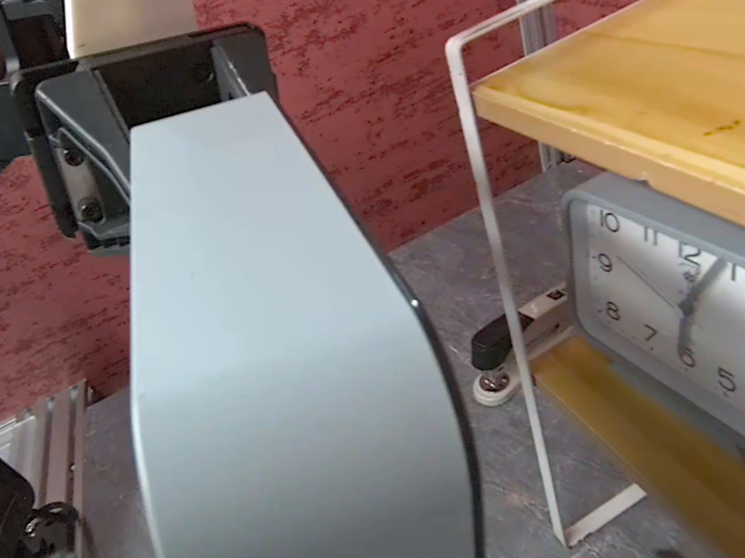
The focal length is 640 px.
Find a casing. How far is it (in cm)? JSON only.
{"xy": [301, 411], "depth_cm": 8.1}
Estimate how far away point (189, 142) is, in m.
0.143
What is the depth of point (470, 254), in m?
0.792
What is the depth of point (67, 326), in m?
0.792
